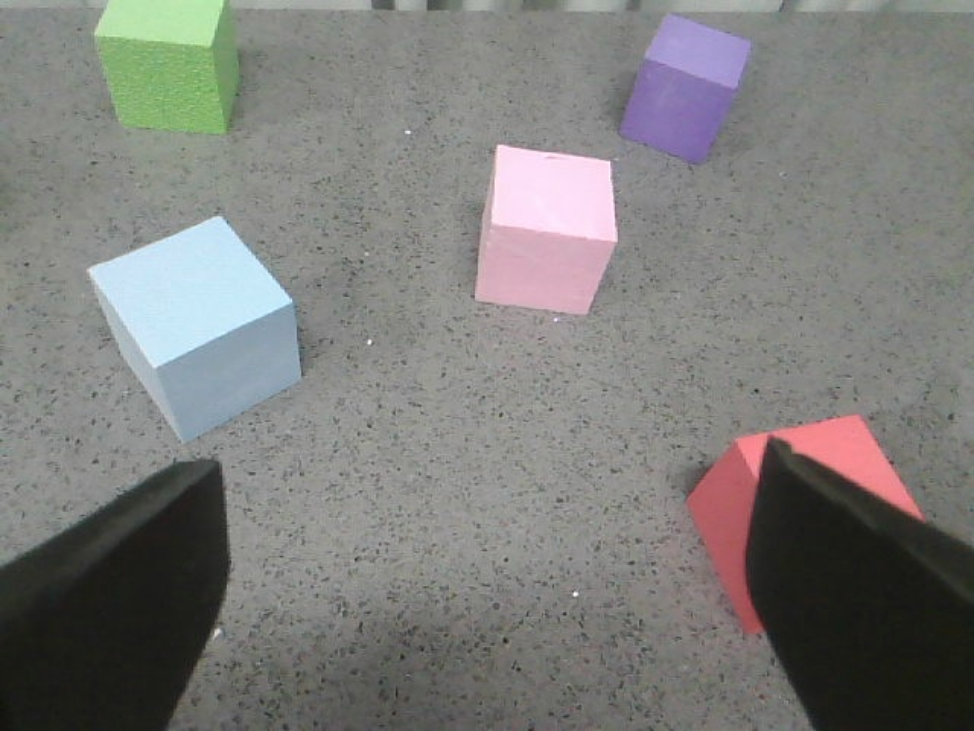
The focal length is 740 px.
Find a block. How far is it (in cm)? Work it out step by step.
Location: (201, 319)
Edge pixels: (161, 241), (248, 406)
Size in the image = √((248 - 161)² + (406 - 241)²) = 187 px
Physical size ≈ 8.1 cm
Depth = focal length · physical size / size in the image = 740 · 8.1 / 187 = 32.1 cm
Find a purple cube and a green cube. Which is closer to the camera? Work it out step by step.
Purple cube: at (691, 69), depth ≈ 46.1 cm
Green cube: at (168, 52), depth ≈ 40.8 cm
Comparison: 40.8 < 46.1
Closer: green cube
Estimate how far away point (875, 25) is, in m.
0.652
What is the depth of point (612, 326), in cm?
40.7
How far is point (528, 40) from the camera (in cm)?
56.3
